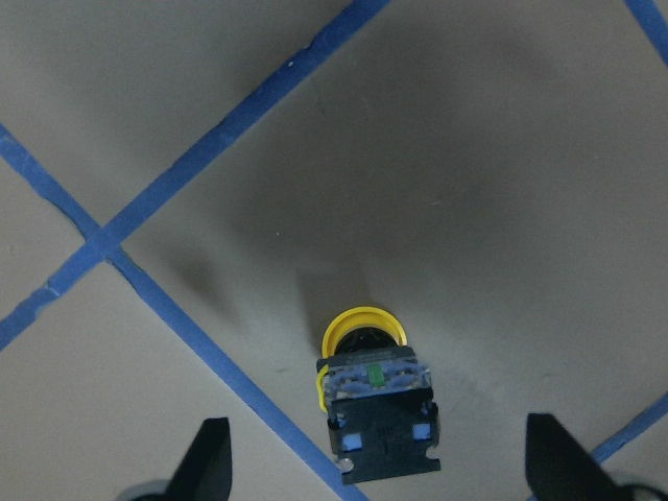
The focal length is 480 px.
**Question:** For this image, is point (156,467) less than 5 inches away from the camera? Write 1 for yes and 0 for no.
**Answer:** 0

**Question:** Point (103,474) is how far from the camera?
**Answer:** From the viewpoint of this photo, point (103,474) is 9.1 inches away.

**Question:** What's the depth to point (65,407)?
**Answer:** The z-distance from the camera to point (65,407) is 8.8 inches.

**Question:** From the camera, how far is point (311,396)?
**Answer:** The camera sees point (311,396) at a depth of 9.0 inches.

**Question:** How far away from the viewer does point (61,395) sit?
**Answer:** Point (61,395) appears at a camera distance of 8.8 inches.

